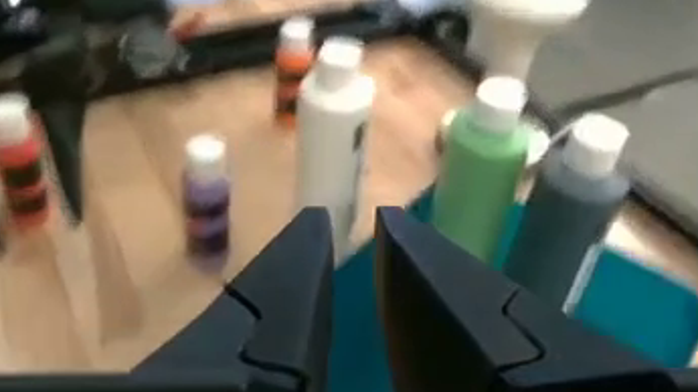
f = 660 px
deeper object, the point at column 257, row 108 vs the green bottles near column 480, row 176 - The point at column 257, row 108
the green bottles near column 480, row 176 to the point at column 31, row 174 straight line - 12 in
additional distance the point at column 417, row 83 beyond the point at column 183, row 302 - 10 in
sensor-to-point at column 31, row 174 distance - 18 in
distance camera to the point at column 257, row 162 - 23 in
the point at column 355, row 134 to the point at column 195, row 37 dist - 14 in
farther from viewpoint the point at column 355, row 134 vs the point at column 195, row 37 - The point at column 195, row 37
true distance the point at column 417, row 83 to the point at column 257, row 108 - 7 in
